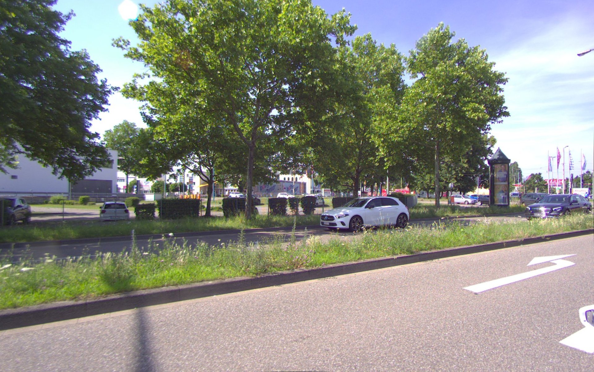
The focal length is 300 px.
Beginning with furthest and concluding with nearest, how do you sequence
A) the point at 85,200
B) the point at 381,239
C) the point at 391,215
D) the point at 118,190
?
the point at 118,190, the point at 85,200, the point at 391,215, the point at 381,239

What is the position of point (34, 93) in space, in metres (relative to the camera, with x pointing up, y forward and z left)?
(5.11, 17.10, 14.84)

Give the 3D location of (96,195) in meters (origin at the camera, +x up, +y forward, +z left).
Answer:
(-1.24, 57.93, 38.46)

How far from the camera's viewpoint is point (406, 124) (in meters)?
21.4

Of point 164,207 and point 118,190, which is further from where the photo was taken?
point 118,190

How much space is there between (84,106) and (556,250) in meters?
24.7

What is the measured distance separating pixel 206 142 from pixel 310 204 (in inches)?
376

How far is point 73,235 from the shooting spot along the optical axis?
10.0m

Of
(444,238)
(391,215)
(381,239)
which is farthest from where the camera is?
(391,215)

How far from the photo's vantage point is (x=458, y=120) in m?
19.6

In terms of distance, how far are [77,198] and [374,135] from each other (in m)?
56.4

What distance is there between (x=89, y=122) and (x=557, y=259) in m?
22.3

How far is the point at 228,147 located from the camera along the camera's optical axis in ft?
70.6

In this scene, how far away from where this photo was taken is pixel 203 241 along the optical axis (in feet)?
31.1

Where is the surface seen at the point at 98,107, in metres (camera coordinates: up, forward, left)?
(5.38, 21.17, 13.92)

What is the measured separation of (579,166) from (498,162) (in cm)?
6918

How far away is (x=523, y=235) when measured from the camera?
28.6 ft

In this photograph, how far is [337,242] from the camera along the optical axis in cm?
627

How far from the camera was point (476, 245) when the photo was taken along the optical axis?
7464mm

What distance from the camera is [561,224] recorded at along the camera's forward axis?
1059cm

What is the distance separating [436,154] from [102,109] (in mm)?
26517

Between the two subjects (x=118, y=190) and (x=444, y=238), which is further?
(x=118, y=190)

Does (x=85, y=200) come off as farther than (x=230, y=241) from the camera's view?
Yes
